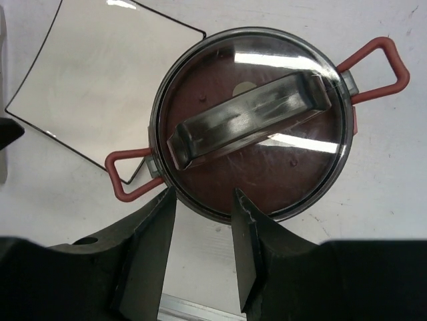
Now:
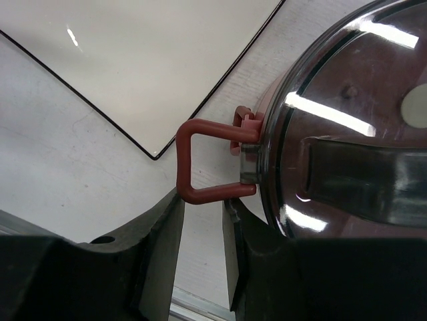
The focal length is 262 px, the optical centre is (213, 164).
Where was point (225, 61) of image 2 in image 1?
hidden
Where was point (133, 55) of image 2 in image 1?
[108, 116]
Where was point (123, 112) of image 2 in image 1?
[105, 156]
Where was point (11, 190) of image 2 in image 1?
[29, 234]
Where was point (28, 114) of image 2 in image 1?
[40, 172]
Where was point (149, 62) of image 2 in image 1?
[118, 119]
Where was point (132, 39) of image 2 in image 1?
[106, 106]
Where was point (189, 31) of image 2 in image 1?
[142, 93]
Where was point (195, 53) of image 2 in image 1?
[148, 106]
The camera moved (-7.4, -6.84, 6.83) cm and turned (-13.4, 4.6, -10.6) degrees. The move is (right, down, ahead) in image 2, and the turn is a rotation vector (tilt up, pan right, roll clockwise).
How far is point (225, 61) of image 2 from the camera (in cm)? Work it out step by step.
Same point in image 1: hidden, so can't triangulate
Estimated depth ≈ 24.4 cm
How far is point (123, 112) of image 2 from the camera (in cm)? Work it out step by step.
Same point in image 1: (105, 156)
Lens distortion: small
Corrected for the turn = (105, 156) rotated by (13.4, -4.6, 10.6) degrees = (83, 68)
Disparity in y = 68 - 112 = -44 px
Pixels from centre = 68 - 164 = -96 px
Depth = (focal length · move down - pixels from centre · move ahead) / disparity = (262 · (-6.84) - (-96) · 6.83) / (-44) = (-1792.08 - (-655.68)) / (-44) = -1136.4 / (-44) = 25.8 cm
